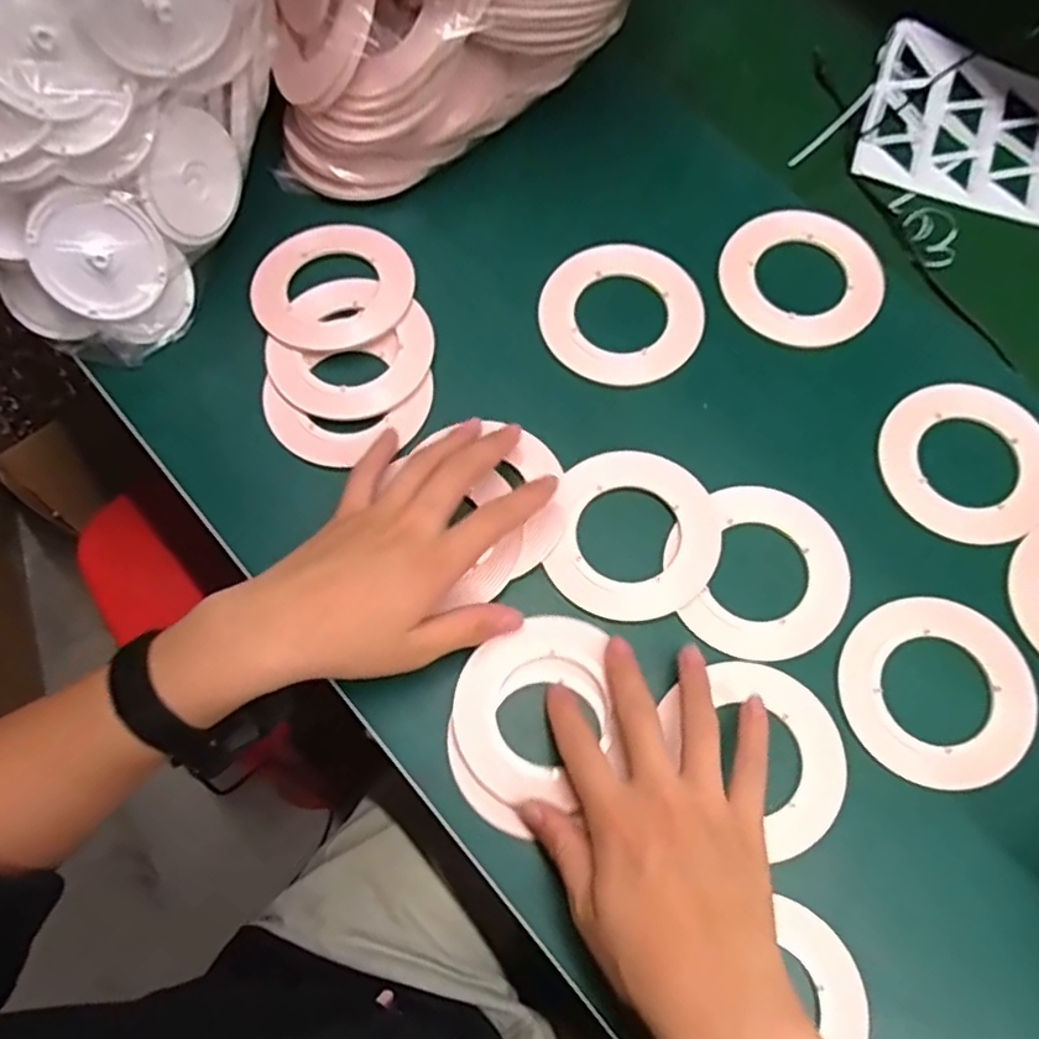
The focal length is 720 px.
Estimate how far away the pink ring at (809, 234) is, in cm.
46.1
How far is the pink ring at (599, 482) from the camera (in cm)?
41.3
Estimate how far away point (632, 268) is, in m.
0.452
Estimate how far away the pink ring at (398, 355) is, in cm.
44.9
